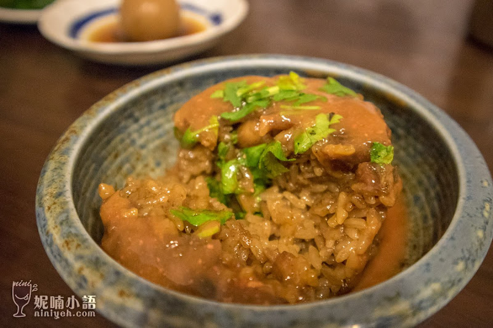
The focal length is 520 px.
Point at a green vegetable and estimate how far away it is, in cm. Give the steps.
Location: (201, 215)
Endpoints: (171, 213), (230, 217)
Apparent size = sqrt((230 - 171)^2 + (217 - 213)^2) = 59 px
True size ≈ 1.8 cm
Distance = focal length * true size / apparent size = 520 * 1.8 / 59 = 15.9 cm
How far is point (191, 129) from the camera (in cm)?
17.8
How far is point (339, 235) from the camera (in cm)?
16.2
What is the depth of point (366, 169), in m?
0.156
